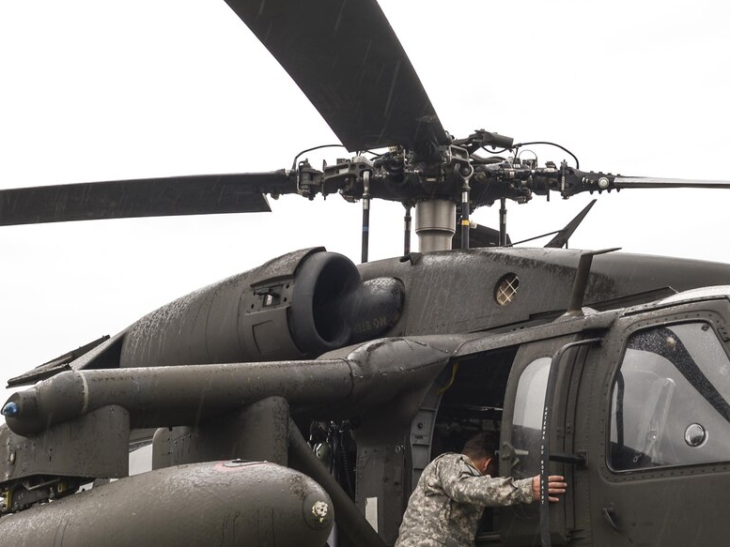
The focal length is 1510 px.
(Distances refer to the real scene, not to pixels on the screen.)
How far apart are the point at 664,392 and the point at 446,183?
264cm

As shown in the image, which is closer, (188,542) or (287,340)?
(188,542)

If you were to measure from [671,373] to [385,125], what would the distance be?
250 centimetres

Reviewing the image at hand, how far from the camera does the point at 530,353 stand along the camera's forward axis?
7490 millimetres

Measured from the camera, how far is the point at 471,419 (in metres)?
8.35

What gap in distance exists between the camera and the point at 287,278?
8.46 m

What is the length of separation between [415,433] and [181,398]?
4.36 ft

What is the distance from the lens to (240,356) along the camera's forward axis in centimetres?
860

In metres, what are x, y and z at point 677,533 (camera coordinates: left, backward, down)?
(-1.37, -6.50, 1.14)

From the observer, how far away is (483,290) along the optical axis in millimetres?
8225

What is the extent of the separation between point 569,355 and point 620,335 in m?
0.28

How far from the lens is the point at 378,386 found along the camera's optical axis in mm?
7961

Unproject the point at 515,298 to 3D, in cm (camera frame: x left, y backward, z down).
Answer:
(-81, -805, 14)

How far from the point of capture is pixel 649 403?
6.82 metres

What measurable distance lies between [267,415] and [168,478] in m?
1.10

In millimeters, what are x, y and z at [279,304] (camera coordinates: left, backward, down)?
(466, -8417, 173)

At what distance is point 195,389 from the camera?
294 inches

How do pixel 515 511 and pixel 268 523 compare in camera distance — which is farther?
pixel 515 511

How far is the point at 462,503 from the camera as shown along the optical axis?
702cm

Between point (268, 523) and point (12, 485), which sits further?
point (12, 485)

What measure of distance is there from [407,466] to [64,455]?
1.86m
